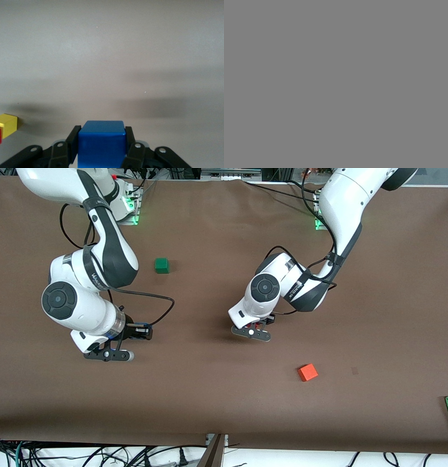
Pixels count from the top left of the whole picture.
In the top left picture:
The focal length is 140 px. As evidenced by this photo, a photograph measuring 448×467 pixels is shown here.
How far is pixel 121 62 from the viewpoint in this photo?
1.166 ft

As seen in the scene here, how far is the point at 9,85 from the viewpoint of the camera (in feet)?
1.332

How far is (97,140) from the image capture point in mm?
132

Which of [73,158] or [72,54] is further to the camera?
[72,54]

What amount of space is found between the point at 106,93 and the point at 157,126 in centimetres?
17.2

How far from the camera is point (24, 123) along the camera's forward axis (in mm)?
427

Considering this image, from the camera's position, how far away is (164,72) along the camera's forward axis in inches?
13.73

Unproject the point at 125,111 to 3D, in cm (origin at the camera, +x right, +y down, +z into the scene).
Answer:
(3.6, 7.5, 38.0)

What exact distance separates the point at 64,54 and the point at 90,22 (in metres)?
0.110

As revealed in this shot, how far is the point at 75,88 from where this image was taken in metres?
0.384

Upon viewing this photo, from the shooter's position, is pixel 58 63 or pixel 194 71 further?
pixel 58 63

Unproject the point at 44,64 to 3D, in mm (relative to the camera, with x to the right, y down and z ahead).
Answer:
(-193, -56, 380)

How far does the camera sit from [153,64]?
34.8cm

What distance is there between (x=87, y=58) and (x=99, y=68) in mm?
41

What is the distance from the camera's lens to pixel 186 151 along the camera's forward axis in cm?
38.4

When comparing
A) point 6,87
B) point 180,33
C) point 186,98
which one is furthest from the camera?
point 6,87

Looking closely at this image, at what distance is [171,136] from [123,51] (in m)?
0.275
